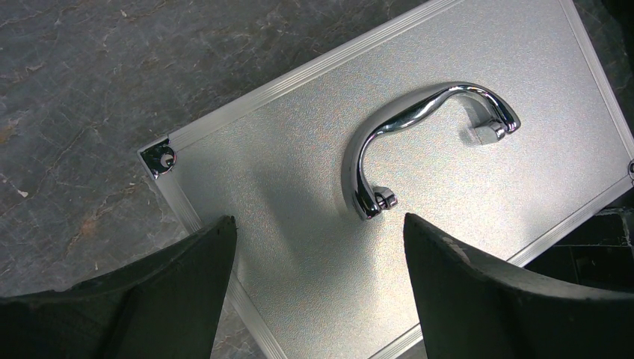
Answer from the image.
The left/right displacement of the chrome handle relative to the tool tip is 2.7 cm right.
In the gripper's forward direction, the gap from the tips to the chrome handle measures 1.2 cm.
